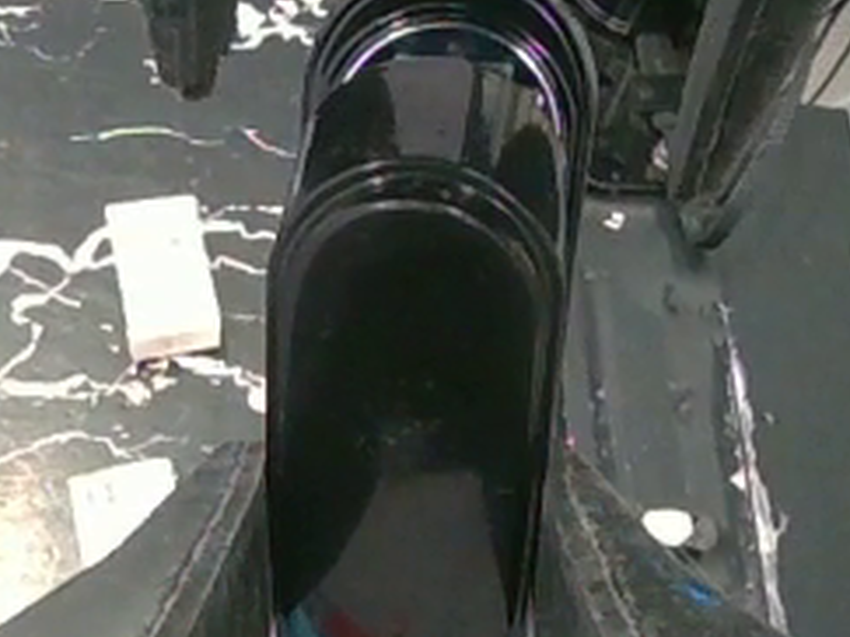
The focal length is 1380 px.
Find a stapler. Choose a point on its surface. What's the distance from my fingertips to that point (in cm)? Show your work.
Where the fingertips would meet: pixel (401, 476), depth ≈ 14.9 cm
Stapler: pixel (418, 369), depth ≈ 12.4 cm
Ahead = object depth - fingertip depth = 12.4 - 14.9 = -2.5 cm
Right of the fingertips ≈ 0.2 cm
Down from the fingertips ≈ -1.3 cm
Total distance = √(ahead² + right² + down²) = √((-2.5)² + 0.2² + (-1.3)²) = 2.8 cm
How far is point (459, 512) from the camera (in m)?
0.131
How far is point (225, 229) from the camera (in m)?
0.483
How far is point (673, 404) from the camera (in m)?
0.475
